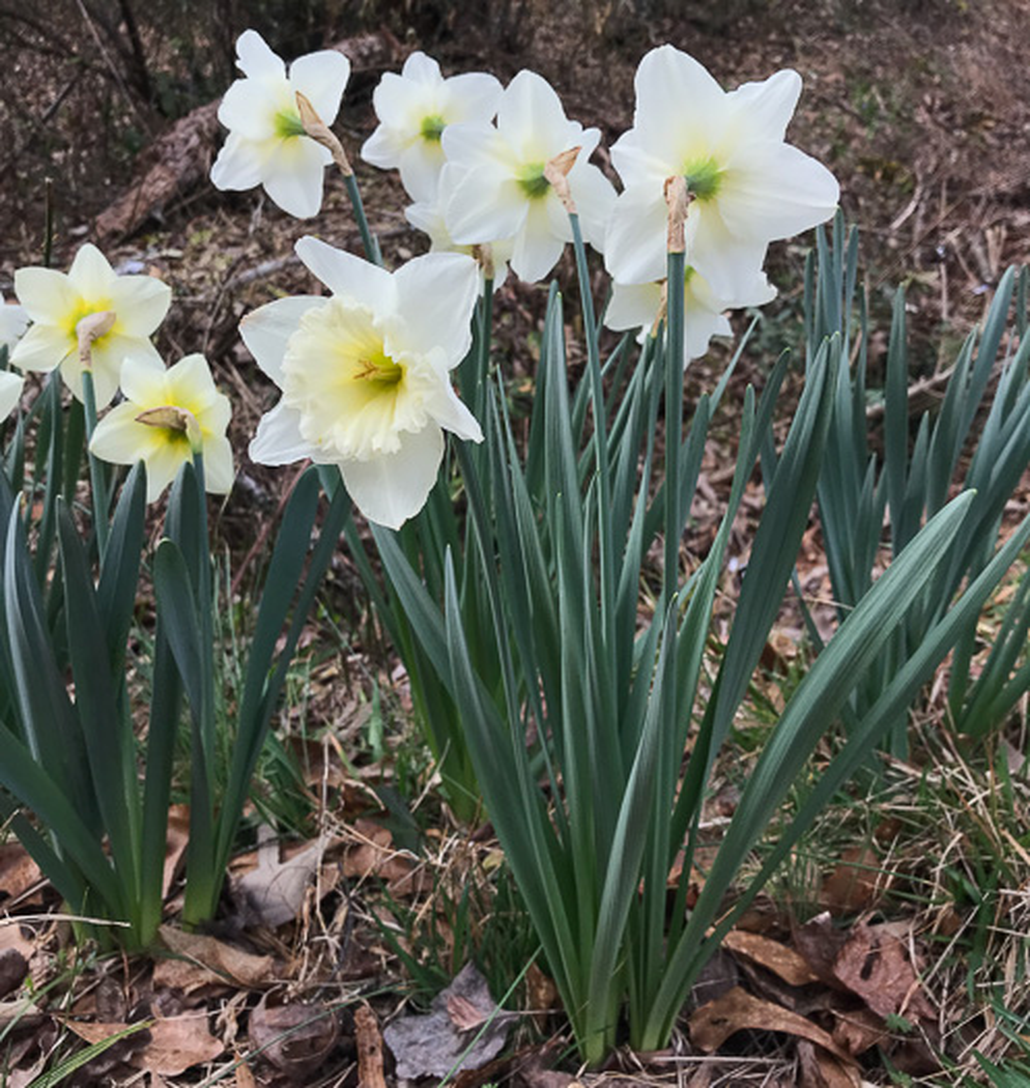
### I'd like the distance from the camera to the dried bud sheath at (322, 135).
70.0cm

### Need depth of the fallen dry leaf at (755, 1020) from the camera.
76.0cm

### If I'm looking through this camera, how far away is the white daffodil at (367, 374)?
63.2cm

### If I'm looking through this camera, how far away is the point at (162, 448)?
79.8cm

